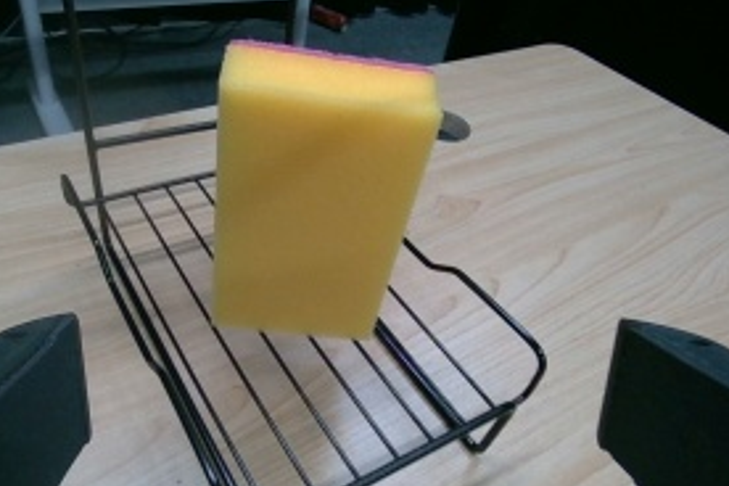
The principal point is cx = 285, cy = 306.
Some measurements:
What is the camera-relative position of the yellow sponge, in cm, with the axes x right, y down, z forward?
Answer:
(1.3, -5.8, 17.6)
